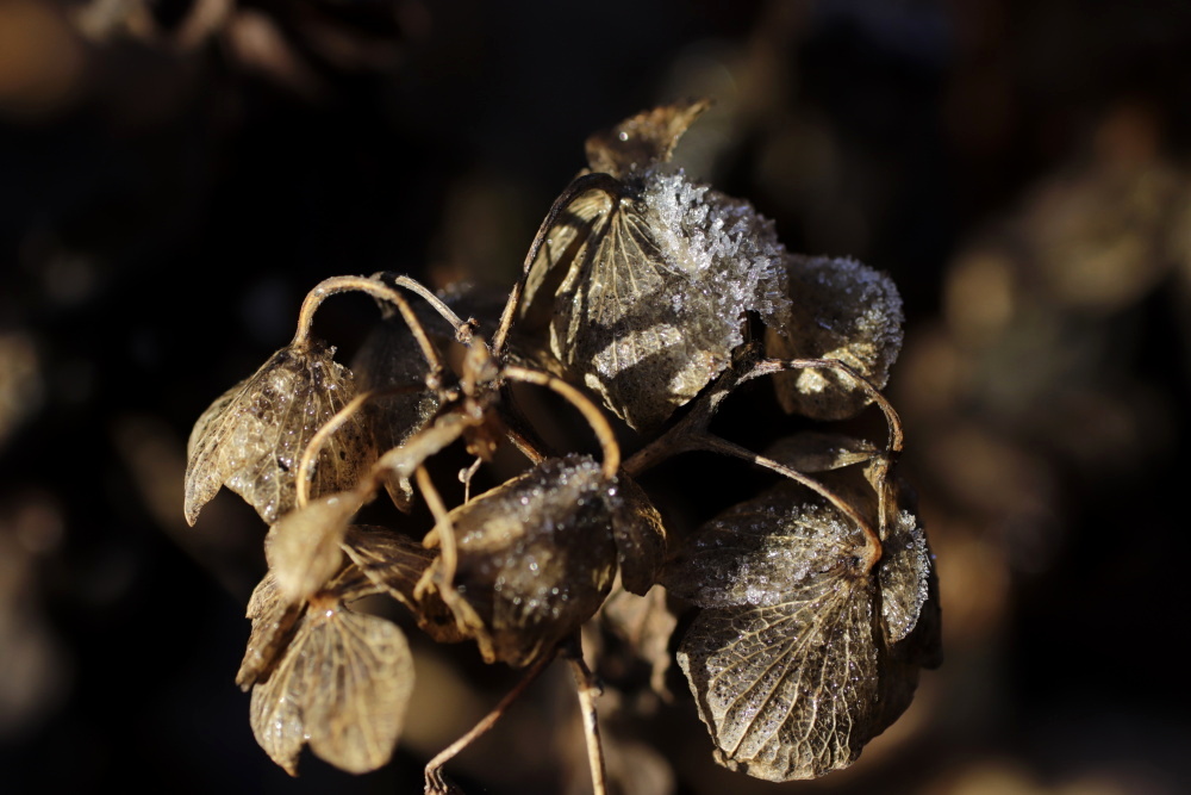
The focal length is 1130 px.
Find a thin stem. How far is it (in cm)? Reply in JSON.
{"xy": [804, 480], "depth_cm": 7.5}
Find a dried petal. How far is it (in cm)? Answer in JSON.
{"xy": [794, 635], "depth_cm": 7.5}
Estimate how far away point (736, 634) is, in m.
0.075
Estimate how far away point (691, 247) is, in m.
0.076
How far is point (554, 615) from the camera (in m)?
0.066
